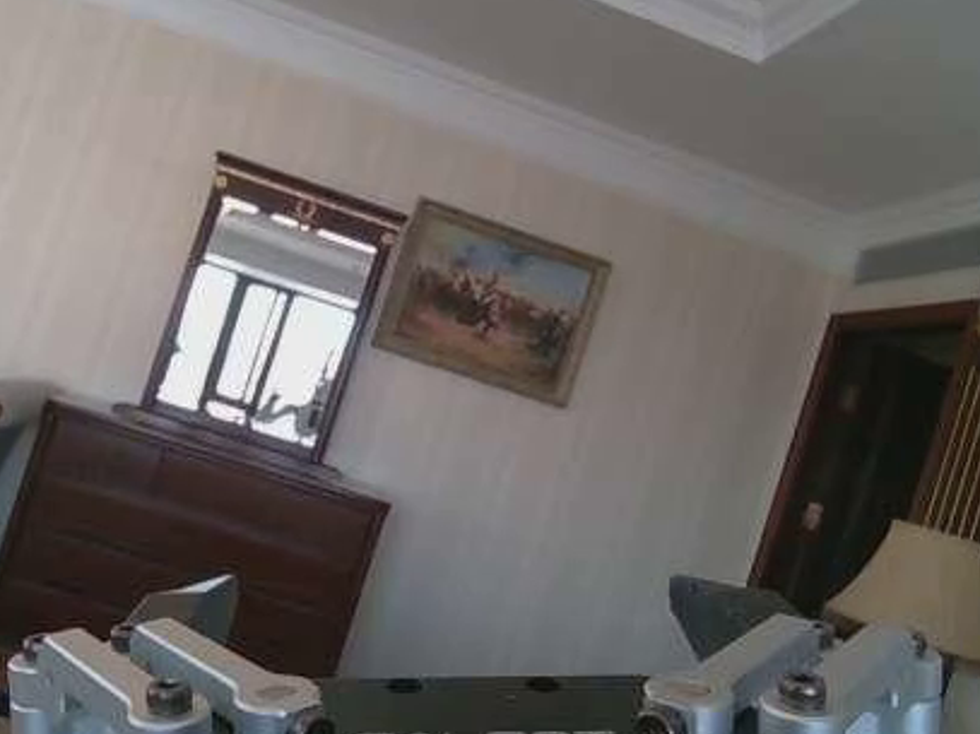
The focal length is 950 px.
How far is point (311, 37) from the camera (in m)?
3.60
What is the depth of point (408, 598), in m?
3.67
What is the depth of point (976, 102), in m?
2.66
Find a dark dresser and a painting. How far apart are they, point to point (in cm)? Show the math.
Dark dresser: pixel (186, 535), depth ~ 309.9 cm
Painting: pixel (490, 299), depth ~ 370.9 cm
Difference across the image ~ 132.8 cm
Depth difference = 370.9 - 309.9 = 61.0 cm
Total distance = sqrt(difference across the image**2 + depth difference**2) = sqrt(132.8**2 + 61.0**2) = 146.1 cm
